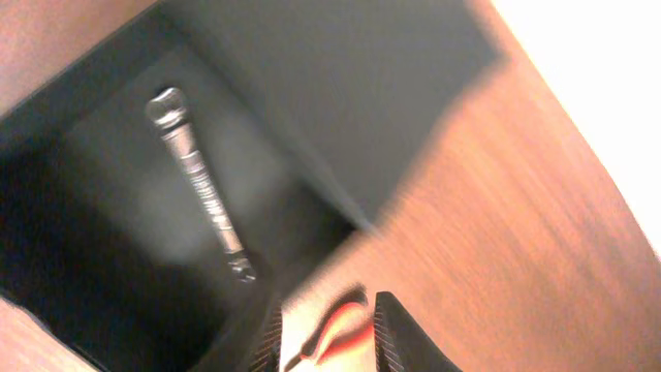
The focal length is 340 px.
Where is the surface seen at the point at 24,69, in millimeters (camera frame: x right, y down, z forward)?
(-218, -83, 239)

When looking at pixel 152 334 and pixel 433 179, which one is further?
pixel 433 179

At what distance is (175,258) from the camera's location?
278 mm

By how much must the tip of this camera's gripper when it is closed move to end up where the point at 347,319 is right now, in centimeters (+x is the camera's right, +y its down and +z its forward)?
(2.0, 9.8, 23.3)

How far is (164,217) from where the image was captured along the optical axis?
0.273 metres

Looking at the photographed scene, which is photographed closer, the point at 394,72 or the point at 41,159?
the point at 41,159

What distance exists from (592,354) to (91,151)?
1.981 ft

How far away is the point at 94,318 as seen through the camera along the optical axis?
0.229 metres

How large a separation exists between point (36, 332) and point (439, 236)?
0.359m

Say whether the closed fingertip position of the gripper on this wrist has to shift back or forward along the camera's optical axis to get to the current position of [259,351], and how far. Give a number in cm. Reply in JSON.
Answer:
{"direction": "back", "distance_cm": 2.7}

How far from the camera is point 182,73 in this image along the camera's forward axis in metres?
0.266

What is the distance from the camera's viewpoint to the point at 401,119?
0.325 metres

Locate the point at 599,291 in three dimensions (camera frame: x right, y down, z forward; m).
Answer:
(0.347, 0.136, 0.423)

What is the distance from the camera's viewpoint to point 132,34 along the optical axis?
20.5 cm

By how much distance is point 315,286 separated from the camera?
1.039ft

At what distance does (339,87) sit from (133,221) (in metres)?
0.207

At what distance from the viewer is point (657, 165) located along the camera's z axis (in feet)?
1.156

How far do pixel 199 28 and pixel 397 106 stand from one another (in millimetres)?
191

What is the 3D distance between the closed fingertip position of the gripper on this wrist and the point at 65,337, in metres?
0.191

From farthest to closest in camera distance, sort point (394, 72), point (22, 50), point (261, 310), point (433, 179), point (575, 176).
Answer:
point (575, 176) → point (433, 179) → point (394, 72) → point (22, 50) → point (261, 310)

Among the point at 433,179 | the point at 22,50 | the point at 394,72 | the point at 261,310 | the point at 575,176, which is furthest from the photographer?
the point at 575,176

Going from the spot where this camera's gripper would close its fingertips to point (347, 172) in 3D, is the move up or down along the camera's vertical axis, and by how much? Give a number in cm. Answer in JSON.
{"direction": "up", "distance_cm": 4.4}

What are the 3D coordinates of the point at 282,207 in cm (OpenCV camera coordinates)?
(-4.0, 2.0, 29.9)

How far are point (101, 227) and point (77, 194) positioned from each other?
3.0cm

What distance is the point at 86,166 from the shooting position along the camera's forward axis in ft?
0.833

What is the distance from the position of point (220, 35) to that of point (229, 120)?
8.8cm

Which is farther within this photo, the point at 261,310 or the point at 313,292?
the point at 313,292
